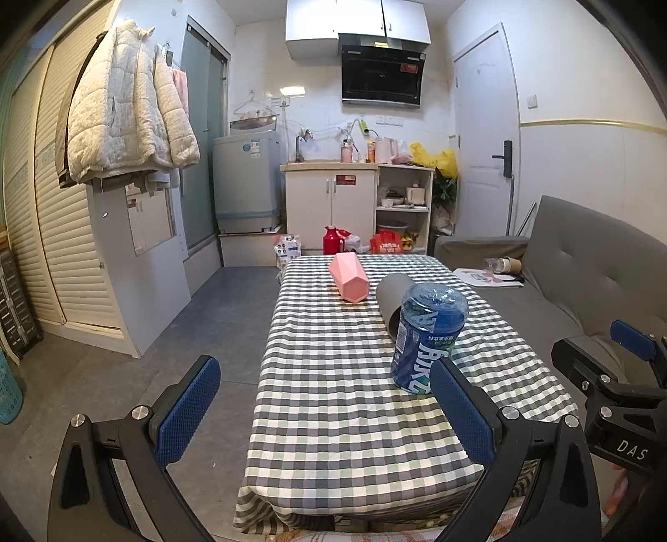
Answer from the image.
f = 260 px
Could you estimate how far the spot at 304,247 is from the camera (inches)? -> Approximately 81.2 in
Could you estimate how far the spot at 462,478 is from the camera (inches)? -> Approximately 5.9 in
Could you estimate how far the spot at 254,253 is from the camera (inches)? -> Approximately 79.0 in
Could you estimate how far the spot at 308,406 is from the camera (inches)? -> Approximately 9.7 in
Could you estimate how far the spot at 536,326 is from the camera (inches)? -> Approximately 25.7 in
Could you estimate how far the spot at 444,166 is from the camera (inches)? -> Approximately 72.1 in
